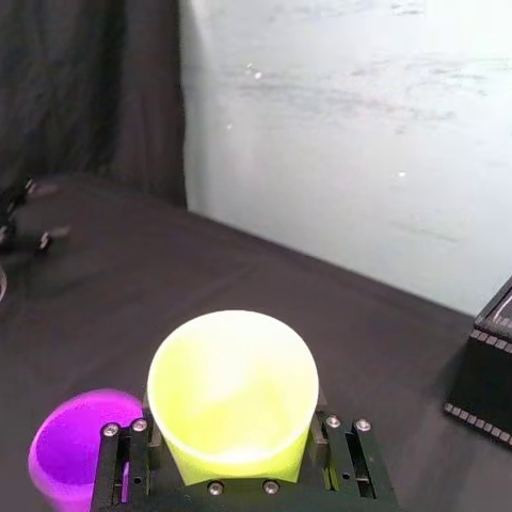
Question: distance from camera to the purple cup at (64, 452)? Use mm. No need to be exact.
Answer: 252 mm

